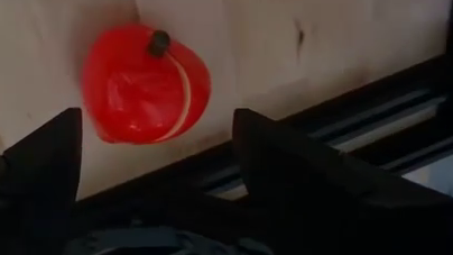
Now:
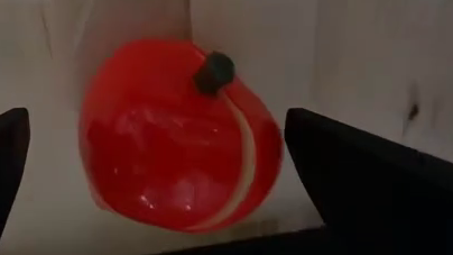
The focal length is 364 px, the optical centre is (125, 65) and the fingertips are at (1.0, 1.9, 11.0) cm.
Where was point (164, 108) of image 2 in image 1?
[132, 71]
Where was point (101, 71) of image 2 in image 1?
[87, 52]
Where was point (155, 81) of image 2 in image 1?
[123, 52]
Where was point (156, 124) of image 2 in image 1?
[130, 81]
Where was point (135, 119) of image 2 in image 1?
[117, 82]
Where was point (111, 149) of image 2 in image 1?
[107, 102]
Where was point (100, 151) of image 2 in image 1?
[99, 105]
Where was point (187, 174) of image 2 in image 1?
[155, 107]
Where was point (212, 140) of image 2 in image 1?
[164, 83]
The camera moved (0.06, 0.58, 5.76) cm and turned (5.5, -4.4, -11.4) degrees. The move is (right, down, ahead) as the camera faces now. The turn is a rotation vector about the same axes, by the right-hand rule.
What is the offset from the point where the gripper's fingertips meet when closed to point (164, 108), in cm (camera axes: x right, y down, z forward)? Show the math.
Same point in image 1: (132, 71)
Lens distortion: small
With the camera's turn undone = (132, 71) rotated by (-5.5, 4.4, 11.4) degrees = (155, 110)
Shift in x = 155 - 164 = -9 px, too small to triangulate
Depth ≈ 9.4 cm
Right of the camera = (x - centre x) × depth / focal length = (164 - 125) × 9.4 / 364 = 1.0 cm
Down from the camera = (y - centre y) × depth / focal length = (108 - 65) × 9.4 / 364 = 1.1 cm
Offset = (right, down, depth) - fingertips = (1.0, 1.1, 9.4) - (1.0, 1.9, 11.0) = (0.0, -0.8, -1.6) cm
Is that point where the fingertips would close? maybe
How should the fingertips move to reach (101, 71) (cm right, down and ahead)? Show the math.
Same point in image 1: (87, 52)
Lens distortion: small, but there's too little parallax to triangulate reliably
Depth ≈ 11.5 cm
Right of the camera = (x - centre x) × depth / focal length = (101 - 125) × 11.5 / 364 = -0.8 cm
Down from the camera = (y - centre y) × depth / focal length = (71 - 65) × 11.5 / 364 = 0.2 cm
Offset = (right, down, depth) - fingertips = (-0.8, 0.2, 11.5) - (1.0, 1.9, 11.0) = (-1.8, -1.7, 0.5) cm
Is that point where the fingertips would close? maybe
